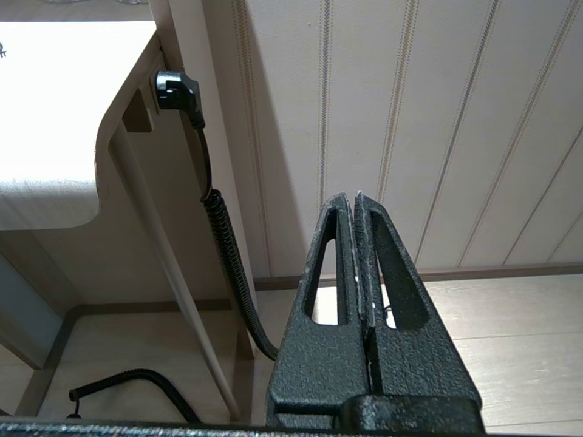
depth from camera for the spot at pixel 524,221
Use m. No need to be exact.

Approx. 0.91 meters.

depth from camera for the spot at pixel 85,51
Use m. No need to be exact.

Approx. 0.37 meters.

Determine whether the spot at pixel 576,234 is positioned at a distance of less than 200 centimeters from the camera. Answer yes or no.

Yes.

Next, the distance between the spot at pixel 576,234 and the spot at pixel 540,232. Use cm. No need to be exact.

Approx. 10 centimeters.

